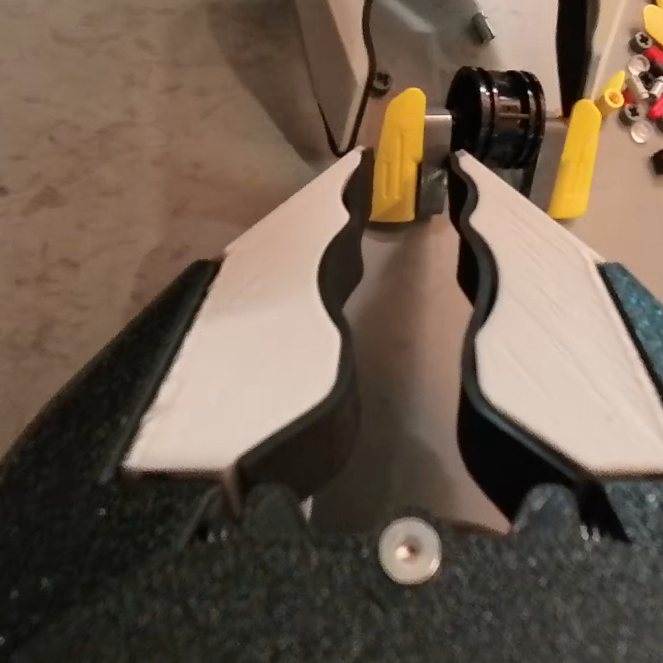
the point at (428,29) camera distance = 6.5 inches
the point at (13,389) distance from lens = 5.7 inches
d(the point at (289,333), the point at (431,43)) = 5.2 inches
depth of the point at (94,211) = 5.8 inches
the point at (289,333) z-depth = 3.3 inches
less depth (the point at (385,317) vs the point at (260,469)) = The point at (260,469)
